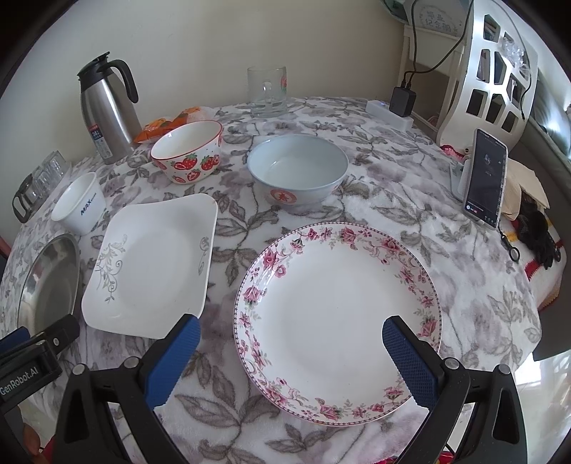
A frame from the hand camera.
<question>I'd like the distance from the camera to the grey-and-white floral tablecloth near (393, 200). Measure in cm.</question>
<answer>about 26.0 cm</answer>
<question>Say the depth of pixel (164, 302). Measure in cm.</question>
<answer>about 19.1 cm</answer>
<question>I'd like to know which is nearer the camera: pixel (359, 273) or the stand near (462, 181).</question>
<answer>pixel (359, 273)</answer>
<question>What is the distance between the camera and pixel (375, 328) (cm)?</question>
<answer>about 17.7 cm</answer>
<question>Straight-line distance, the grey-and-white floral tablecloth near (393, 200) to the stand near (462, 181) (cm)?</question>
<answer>about 13.8 cm</answer>
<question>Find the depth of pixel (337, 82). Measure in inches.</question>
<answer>about 18.8 in</answer>
